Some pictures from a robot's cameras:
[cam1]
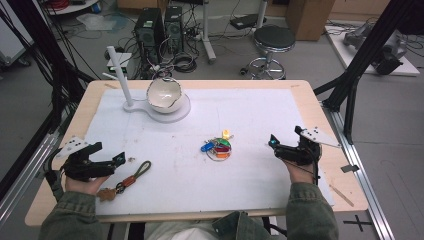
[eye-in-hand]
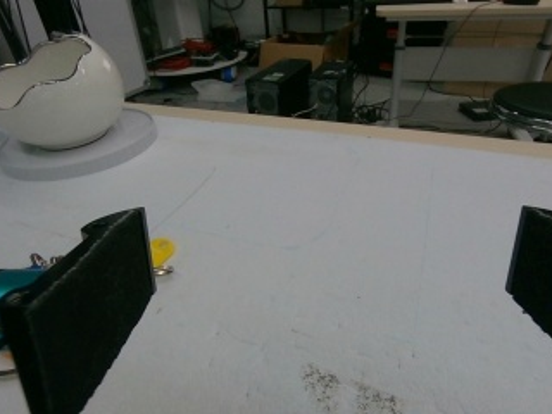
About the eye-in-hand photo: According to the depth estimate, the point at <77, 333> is 6 centimeters from the camera.
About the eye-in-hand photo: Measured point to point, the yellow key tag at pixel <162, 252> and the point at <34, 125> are 21 centimeters apart.
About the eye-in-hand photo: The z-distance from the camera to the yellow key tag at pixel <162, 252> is 27 centimeters.
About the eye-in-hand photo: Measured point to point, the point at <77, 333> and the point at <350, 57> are 297 centimeters apart.
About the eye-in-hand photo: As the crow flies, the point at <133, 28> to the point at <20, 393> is 256 centimeters.
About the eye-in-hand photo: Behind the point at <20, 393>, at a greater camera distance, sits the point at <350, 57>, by 256 centimeters.
